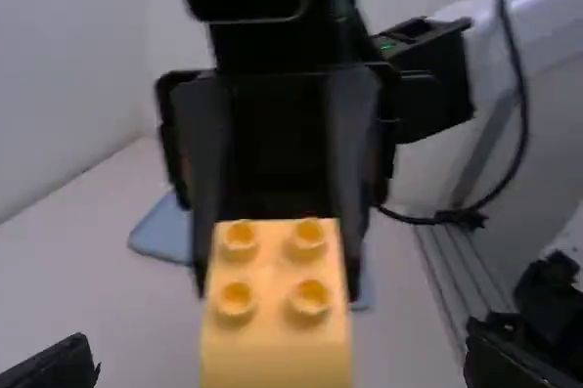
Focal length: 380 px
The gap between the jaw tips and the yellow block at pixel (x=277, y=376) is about 2 cm.
